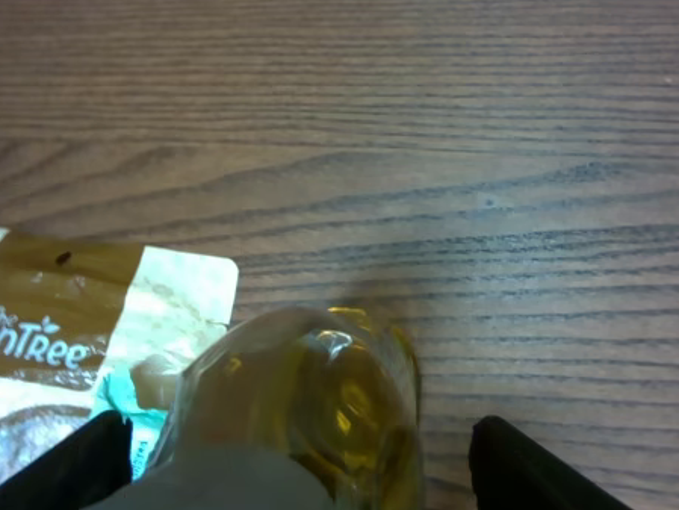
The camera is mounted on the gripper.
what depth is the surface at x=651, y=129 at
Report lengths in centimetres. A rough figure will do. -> 19 cm
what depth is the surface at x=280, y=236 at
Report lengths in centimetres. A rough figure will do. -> 21 cm
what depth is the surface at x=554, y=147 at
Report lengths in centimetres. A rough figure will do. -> 19 cm
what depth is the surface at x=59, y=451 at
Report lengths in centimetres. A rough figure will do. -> 7 cm
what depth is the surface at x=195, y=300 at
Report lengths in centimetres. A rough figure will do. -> 20 cm
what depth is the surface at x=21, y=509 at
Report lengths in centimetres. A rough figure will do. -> 6 cm
